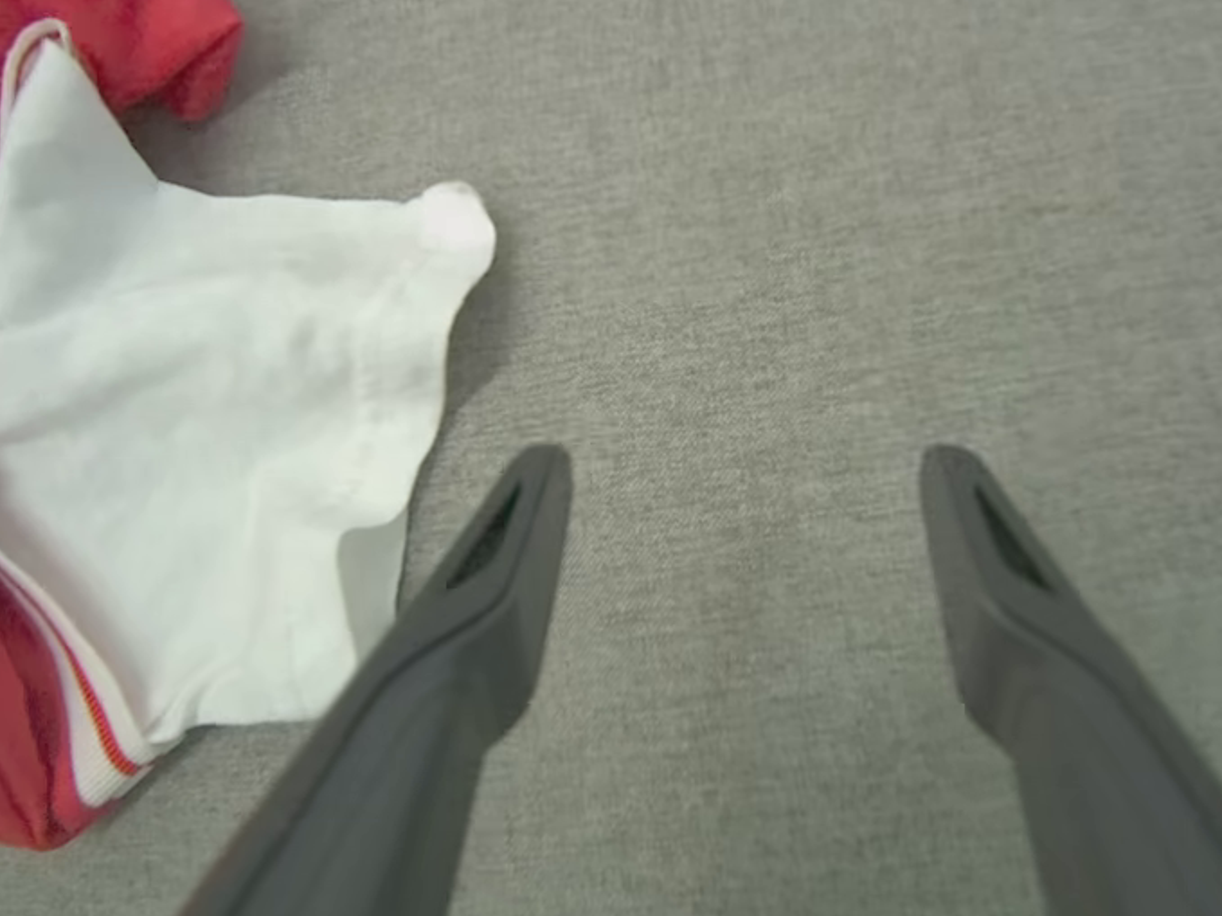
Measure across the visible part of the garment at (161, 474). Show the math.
True span ≈ 12.2 cm
Endpoints: (75, 786), (238, 198)
Span in pixels = √((238 − 75)² + (786 − 198)²) = 610 px
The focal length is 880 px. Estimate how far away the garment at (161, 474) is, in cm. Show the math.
Depth = focal length × true span / span in pixels = 880 × 12.2 / 610 = 17.6 cm
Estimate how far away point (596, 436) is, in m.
0.175
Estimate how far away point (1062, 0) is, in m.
0.191
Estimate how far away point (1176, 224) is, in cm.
17.0
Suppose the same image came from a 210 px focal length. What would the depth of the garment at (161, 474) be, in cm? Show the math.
Depth = focal length × true span / span in pixels = 210 × 12.2 / 610 = 4.2 cm
